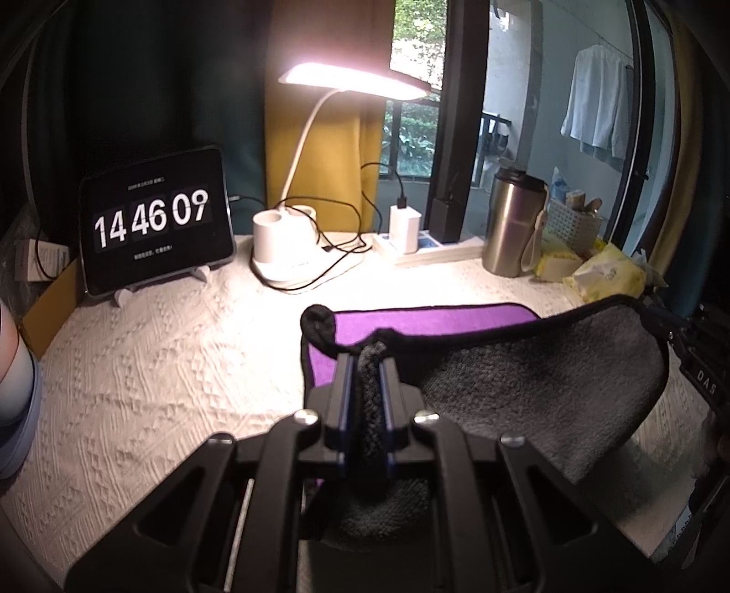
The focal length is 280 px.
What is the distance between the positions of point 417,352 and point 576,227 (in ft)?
1.640

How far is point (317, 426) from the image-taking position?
0.076 m

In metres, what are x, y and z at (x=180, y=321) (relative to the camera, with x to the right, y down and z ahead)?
(-0.212, 0.031, 0.276)

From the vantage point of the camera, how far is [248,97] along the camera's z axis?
0.299 m

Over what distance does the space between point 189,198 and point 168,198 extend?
0.034 m

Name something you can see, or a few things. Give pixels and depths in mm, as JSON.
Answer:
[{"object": "tablet clock", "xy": [155, 226], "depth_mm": 306}, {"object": "lit desk lamp", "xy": [292, 256], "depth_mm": 376}, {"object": "towel", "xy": [539, 379], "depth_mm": 129}]

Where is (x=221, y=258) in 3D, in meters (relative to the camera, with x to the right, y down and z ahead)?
(-0.203, -0.052, 0.362)

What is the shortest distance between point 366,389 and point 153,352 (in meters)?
0.251

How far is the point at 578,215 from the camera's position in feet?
1.299

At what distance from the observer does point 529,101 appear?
1.518 metres

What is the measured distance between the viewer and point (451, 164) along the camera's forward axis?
0.514 meters

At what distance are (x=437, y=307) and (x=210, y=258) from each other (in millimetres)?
316

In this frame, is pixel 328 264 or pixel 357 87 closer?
pixel 357 87

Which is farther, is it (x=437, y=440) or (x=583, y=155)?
(x=583, y=155)

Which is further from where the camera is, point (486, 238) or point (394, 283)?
point (486, 238)

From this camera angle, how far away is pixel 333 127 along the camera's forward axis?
1.055ft

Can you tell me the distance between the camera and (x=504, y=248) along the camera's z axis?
38.5 centimetres

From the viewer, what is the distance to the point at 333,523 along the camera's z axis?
0.256 feet
